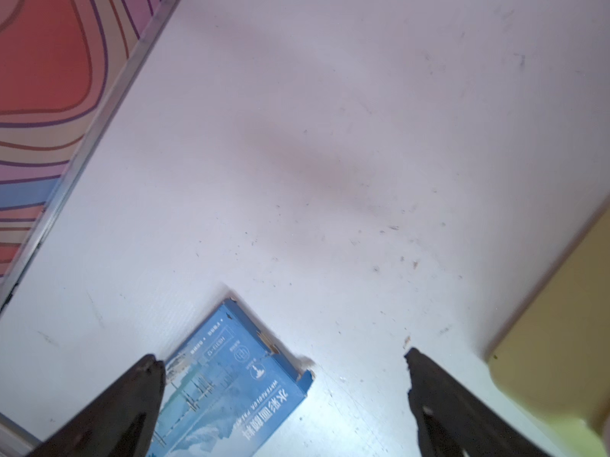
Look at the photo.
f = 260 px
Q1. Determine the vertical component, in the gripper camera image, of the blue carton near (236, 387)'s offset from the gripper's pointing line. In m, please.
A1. 0.116 meters down.

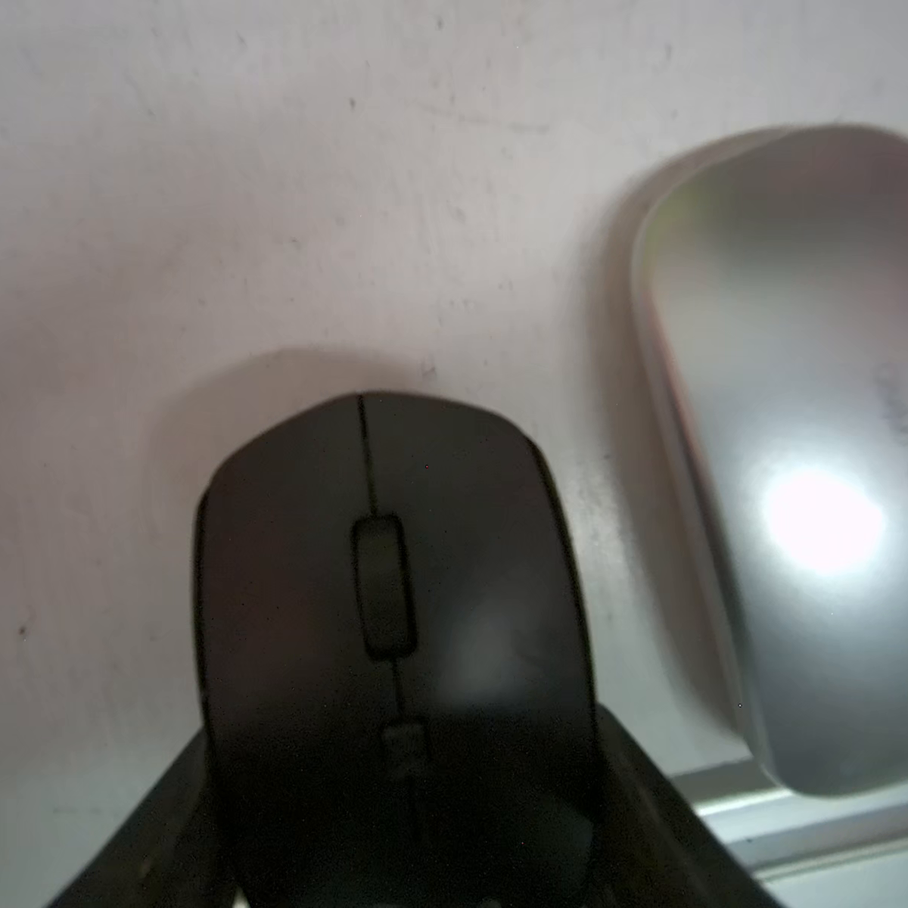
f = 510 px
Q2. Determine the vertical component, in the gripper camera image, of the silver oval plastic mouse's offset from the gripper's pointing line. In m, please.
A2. 0.062 meters up.

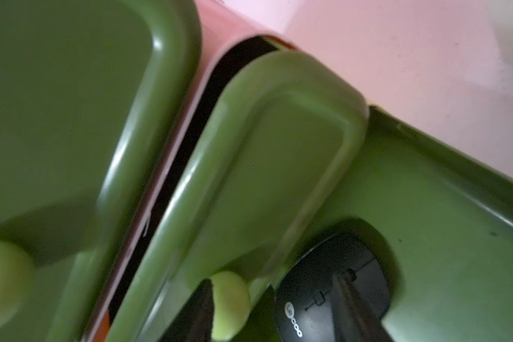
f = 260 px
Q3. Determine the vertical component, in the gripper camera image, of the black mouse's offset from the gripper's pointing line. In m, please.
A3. 0.084 meters down.

